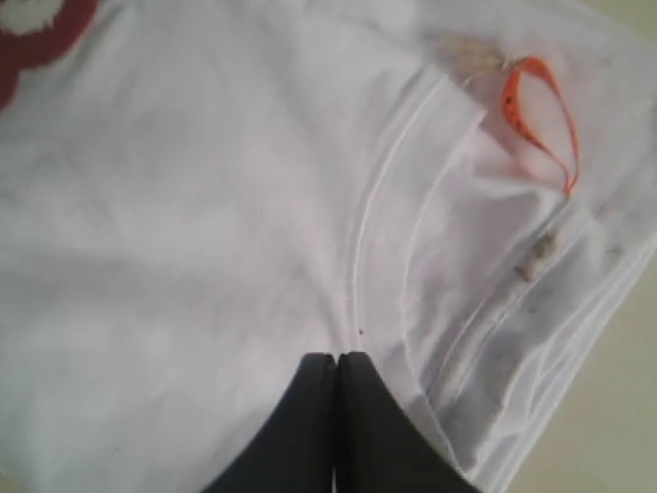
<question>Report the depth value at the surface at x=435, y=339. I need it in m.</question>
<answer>About 0.209 meters</answer>
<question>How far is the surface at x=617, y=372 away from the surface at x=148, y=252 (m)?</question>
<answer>About 0.181 meters</answer>
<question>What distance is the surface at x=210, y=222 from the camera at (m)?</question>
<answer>About 0.216 meters</answer>
